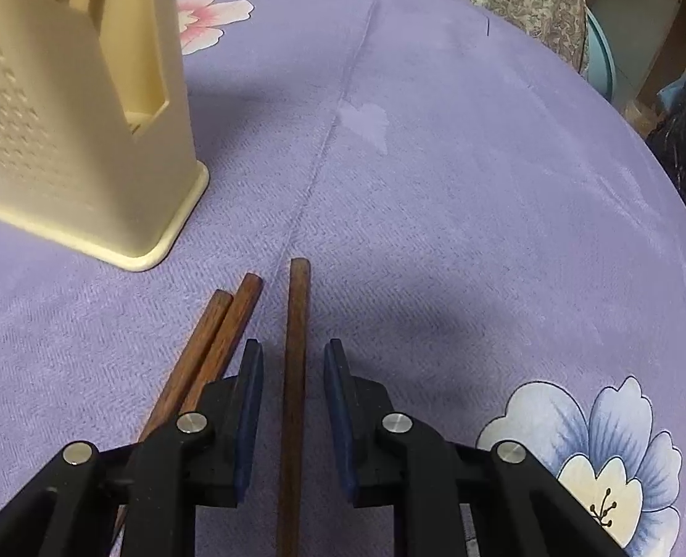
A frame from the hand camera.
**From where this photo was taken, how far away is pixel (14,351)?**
110 millimetres

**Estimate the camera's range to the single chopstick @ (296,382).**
124 millimetres

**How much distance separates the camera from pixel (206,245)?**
145 millimetres

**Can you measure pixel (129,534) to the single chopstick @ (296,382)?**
82 millimetres

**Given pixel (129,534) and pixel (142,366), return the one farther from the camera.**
Pixel (142,366)

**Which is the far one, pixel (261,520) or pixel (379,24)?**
Pixel (379,24)

